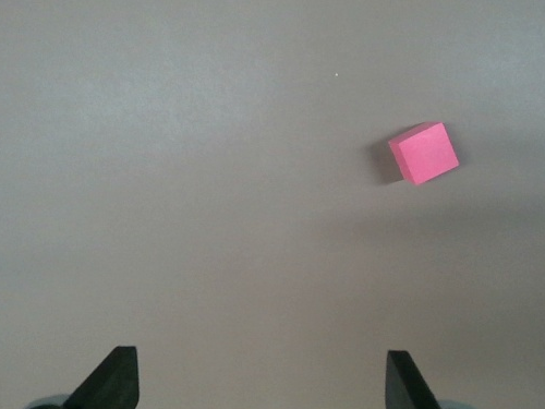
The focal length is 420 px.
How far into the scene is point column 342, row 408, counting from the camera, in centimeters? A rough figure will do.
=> about 66 centimeters
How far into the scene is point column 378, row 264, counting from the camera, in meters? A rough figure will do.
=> about 0.61 meters
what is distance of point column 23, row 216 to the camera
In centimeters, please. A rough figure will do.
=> about 63 centimeters
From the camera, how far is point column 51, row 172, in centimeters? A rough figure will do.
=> about 62 centimeters
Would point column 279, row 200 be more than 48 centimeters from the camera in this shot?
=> yep
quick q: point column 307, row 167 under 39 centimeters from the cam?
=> nope
